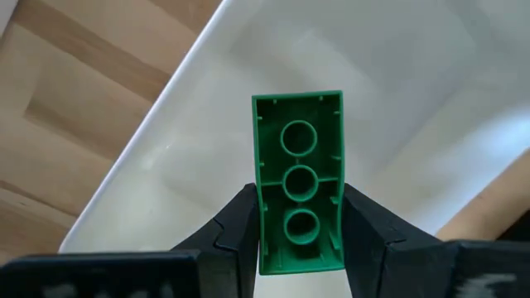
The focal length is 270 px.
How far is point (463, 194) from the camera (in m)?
0.132
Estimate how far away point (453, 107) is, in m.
0.166
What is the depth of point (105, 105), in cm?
14.7
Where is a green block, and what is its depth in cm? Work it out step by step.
Position in the image: (299, 140)
Opposite edges: (296, 94), (304, 272)
Apparent size = sqrt((304 - 296)**2 + (272 - 94)**2) = 178 px
Real size ~ 6.1 cm
Depth = focal length * real size / apparent size = 270 * 6.1 / 178 = 9.3 cm
